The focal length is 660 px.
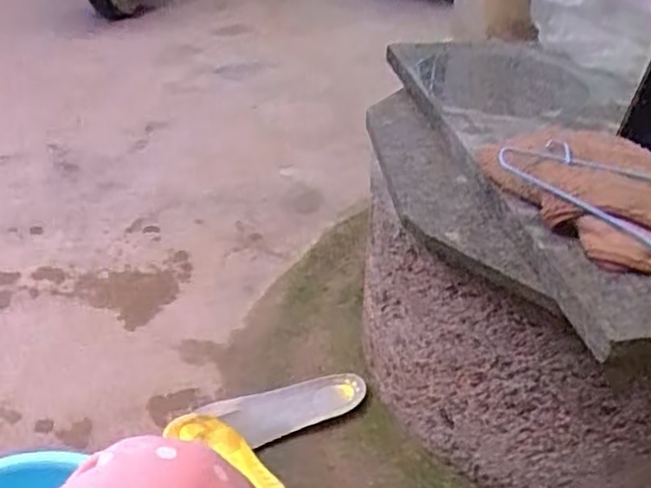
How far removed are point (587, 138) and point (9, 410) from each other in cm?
85.6

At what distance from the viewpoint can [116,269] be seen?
1.215 metres

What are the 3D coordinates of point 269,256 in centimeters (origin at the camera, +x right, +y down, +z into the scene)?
(-11.2, 2.5, 131.6)

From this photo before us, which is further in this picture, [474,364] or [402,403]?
[402,403]

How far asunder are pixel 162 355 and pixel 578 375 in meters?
0.664

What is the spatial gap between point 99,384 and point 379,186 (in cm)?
53.0

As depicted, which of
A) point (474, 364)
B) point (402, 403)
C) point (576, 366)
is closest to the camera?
point (576, 366)

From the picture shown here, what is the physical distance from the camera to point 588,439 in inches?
26.98

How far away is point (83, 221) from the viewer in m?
1.350

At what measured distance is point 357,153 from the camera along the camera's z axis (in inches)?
57.29

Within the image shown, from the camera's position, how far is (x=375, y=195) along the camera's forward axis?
82.1 centimetres

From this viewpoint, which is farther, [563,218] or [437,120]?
[437,120]

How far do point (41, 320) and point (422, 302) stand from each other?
71.2 cm

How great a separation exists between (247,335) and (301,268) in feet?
0.580

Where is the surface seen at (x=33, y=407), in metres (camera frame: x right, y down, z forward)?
(-0.430, 0.242, 0.961)

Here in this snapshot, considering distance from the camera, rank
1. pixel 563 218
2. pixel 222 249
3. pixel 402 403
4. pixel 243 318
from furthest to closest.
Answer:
1. pixel 222 249
2. pixel 243 318
3. pixel 402 403
4. pixel 563 218

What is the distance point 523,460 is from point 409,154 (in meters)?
0.367

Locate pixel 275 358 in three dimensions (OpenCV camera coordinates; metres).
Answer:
(-0.079, 0.182, 1.043)

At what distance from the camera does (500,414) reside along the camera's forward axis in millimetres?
720

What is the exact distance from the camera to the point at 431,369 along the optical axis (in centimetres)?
76.8

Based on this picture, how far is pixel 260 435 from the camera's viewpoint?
91.9cm

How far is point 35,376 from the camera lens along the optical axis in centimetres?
101.6

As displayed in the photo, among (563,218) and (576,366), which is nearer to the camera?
(563,218)
